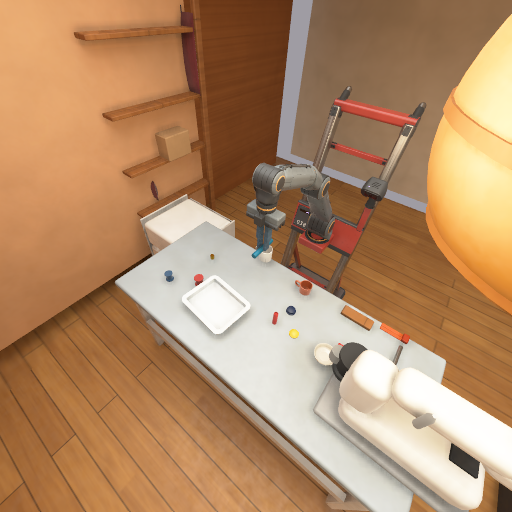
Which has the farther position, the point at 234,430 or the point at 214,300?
the point at 234,430

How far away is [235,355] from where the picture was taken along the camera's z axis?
1.188m

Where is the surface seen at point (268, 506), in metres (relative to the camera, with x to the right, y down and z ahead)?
(0.068, 1.357, 1.404)

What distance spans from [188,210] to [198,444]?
1.599 m

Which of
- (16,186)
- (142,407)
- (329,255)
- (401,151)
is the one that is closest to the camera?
(401,151)

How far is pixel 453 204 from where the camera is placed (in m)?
0.379

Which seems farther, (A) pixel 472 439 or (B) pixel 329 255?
(B) pixel 329 255

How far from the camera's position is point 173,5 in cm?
158.2

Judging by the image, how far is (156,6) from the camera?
151.3 centimetres

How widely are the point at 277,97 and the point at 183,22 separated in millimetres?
1981

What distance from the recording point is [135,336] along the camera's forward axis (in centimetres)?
203.3

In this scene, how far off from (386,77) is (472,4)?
831 millimetres

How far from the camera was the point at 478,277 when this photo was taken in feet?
1.295

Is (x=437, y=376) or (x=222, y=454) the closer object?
(x=437, y=376)

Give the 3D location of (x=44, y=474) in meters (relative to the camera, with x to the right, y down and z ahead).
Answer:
(-1.184, 1.223, 1.451)

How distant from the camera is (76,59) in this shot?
1340 millimetres

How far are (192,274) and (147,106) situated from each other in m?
1.132

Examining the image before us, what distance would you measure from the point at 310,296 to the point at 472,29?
3.094 m

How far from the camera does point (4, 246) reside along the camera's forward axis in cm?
147.4

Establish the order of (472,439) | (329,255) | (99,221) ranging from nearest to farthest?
1. (472,439)
2. (99,221)
3. (329,255)

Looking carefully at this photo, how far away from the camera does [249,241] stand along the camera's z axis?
2.844 m

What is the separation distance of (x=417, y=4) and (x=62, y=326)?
4404mm

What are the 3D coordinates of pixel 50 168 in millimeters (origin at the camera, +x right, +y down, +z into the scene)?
(-1168, -497, 1473)
